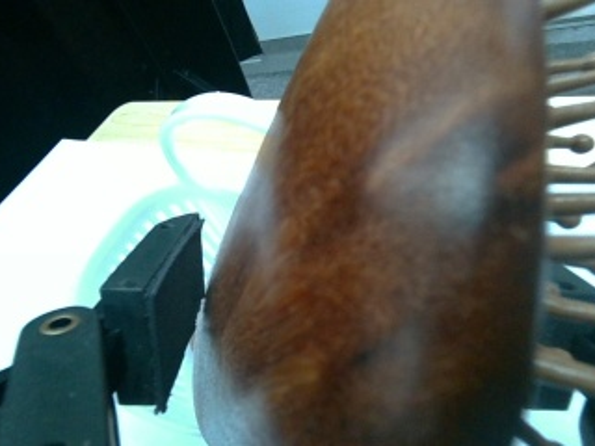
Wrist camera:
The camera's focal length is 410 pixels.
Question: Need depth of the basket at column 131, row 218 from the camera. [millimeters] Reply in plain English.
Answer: From the viewpoint of this photo, the basket at column 131, row 218 is 202 millimeters away.

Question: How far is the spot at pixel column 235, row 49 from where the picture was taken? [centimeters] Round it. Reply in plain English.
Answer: In this image, the depth of the spot at pixel column 235, row 49 is roughly 125 centimeters.

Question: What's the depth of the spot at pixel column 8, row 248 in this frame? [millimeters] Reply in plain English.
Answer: The distance from the camera to the spot at pixel column 8, row 248 is 377 millimeters.

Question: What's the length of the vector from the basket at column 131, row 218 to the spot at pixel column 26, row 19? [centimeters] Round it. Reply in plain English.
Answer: distance from the basket at column 131, row 218 to the spot at pixel column 26, row 19 is roughly 113 centimeters

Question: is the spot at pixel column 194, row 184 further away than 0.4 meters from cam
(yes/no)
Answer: No.

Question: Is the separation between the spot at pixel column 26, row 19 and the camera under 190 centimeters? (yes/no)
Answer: Yes.

